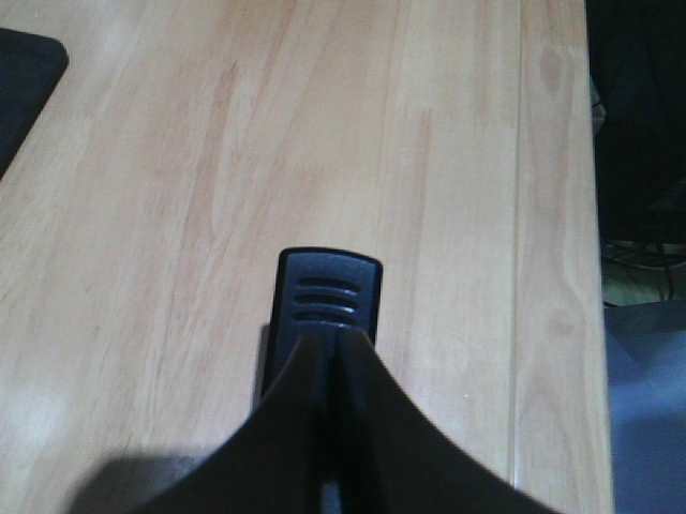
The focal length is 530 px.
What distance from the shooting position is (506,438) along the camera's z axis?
220mm

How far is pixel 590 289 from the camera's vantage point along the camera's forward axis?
0.827 feet

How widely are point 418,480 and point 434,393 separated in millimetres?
171

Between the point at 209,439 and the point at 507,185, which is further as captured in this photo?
the point at 507,185

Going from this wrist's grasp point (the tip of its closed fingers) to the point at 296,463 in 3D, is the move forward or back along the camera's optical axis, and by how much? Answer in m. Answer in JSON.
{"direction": "back", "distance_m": 0.052}

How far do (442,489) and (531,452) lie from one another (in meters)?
0.18

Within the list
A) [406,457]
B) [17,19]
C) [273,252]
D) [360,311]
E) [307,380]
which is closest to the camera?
[406,457]

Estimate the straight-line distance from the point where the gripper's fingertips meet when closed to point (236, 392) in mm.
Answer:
116

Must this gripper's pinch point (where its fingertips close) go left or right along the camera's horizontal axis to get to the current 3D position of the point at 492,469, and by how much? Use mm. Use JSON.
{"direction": "right", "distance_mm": 66}

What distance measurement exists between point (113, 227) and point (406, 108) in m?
0.17

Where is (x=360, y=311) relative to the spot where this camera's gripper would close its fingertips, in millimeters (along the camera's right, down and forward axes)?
(9, -8, 28)

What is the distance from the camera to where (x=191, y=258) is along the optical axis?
9.82 inches

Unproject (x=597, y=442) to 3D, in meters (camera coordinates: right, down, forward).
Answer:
(0.113, 0.087, 0.222)

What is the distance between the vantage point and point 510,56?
1.044ft

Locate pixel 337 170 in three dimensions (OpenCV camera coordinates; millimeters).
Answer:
(5, -33, 275)

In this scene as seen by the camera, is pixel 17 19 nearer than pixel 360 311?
No

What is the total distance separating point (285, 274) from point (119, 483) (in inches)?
4.86

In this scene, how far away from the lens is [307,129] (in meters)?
0.29

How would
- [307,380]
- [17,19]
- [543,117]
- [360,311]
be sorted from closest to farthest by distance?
[307,380] → [360,311] → [543,117] → [17,19]

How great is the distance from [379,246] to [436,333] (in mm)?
49

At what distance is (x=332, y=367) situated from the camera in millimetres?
101

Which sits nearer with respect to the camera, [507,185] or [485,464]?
[485,464]

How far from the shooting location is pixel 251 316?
0.24 meters

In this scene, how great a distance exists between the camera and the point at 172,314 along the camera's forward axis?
237 millimetres

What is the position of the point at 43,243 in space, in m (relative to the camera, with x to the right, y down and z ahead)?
(-0.135, 0.005, 0.253)

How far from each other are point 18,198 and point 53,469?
0.13 metres

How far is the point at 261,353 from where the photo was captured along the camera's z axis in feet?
0.76
